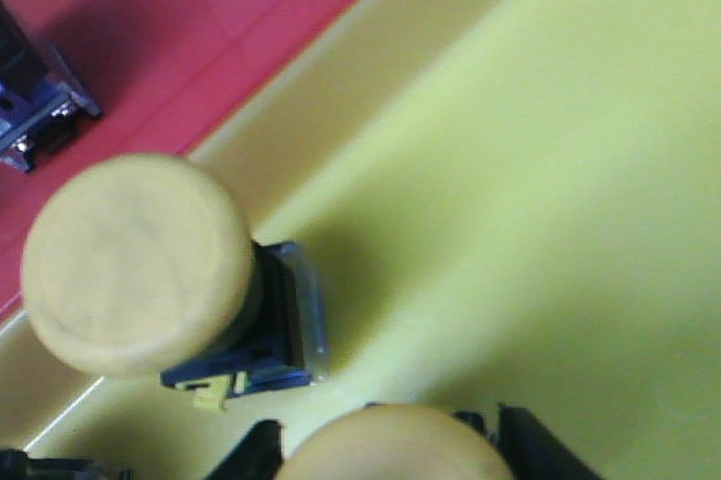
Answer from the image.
Operator: Would the horizontal pixel coordinate of the centre be larger than that of the yellow button @ (136, 273)?
a: yes
b: no
Robot: a
Operator: A person stands in front of the camera, facing it. Which of their hands, left or right, is nearer to the yellow button @ (136, 273)?
a: left
b: right
Robot: b
Operator: Want the yellow tray @ (543, 183) farther from the image centre? Push it from which side, left or right?
a: left
b: right
Robot: a
